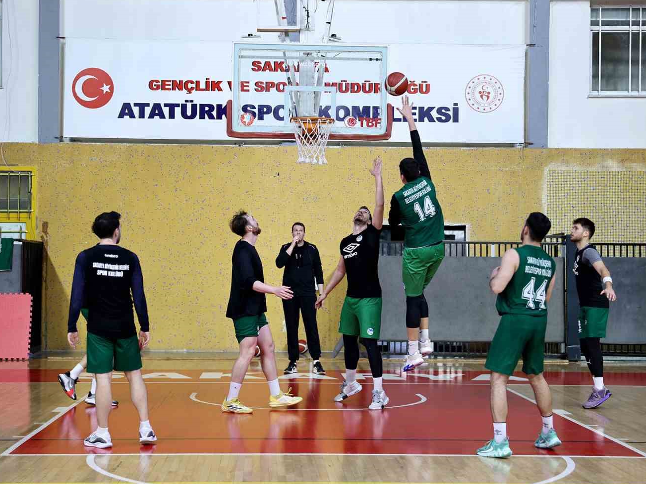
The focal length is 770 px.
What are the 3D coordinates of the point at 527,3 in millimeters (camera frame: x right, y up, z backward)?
(4179, 4883, -15811)

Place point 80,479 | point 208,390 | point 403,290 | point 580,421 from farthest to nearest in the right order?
point 403,290 > point 208,390 > point 580,421 > point 80,479

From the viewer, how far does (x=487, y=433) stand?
738 centimetres

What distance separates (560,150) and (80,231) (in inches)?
382

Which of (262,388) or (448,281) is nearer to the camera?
(262,388)

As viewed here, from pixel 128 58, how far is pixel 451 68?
649 centimetres

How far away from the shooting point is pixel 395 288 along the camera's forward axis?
45.8 feet

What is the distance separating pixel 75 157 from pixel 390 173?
6242mm

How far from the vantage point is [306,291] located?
11918mm

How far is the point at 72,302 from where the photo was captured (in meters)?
6.51

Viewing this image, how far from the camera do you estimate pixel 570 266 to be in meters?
14.2

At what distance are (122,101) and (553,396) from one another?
989 centimetres

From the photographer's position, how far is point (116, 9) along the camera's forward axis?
15.3 metres

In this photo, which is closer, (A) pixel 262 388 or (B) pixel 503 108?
(A) pixel 262 388

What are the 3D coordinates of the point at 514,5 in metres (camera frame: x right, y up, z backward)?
(3.92, 4.85, -15.85)

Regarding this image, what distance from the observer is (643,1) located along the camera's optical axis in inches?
638

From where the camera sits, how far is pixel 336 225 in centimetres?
1515

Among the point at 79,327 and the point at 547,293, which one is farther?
the point at 79,327

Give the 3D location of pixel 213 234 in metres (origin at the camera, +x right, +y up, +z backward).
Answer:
(-2.17, 0.15, -15.08)

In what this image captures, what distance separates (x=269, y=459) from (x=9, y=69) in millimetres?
11919

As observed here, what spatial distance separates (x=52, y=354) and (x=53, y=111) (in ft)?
15.7

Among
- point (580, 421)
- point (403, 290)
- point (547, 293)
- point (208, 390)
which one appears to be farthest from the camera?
point (403, 290)

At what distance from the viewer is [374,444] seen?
6.78m
